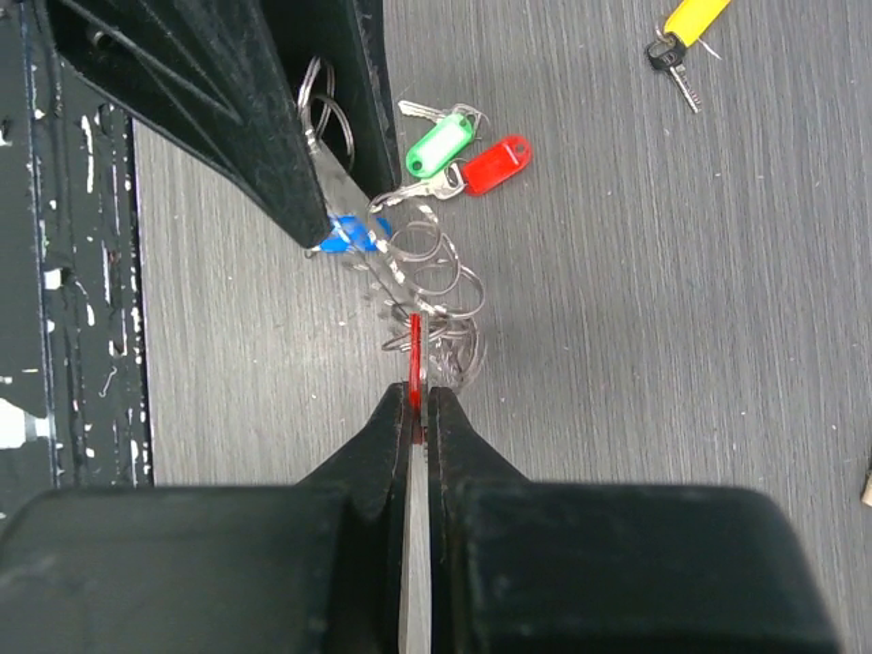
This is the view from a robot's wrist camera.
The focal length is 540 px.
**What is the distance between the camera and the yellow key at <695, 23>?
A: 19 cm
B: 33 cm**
B: 33 cm

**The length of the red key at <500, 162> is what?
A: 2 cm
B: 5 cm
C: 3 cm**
B: 5 cm

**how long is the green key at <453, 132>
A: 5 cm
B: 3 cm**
A: 5 cm

